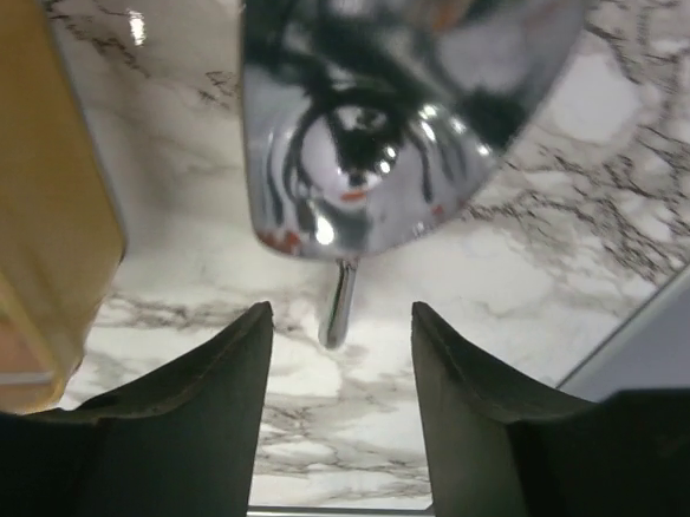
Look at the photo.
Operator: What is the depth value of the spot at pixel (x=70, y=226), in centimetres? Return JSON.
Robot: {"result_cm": 13}
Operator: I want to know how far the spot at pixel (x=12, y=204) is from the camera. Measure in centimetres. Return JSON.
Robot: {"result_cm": 10}
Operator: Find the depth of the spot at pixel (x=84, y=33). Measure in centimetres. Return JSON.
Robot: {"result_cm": 12}
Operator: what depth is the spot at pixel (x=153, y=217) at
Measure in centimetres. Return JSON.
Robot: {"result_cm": 16}
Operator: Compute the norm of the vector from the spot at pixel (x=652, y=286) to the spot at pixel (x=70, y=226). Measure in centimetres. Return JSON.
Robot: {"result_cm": 23}
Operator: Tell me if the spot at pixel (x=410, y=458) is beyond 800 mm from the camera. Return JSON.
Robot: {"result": false}
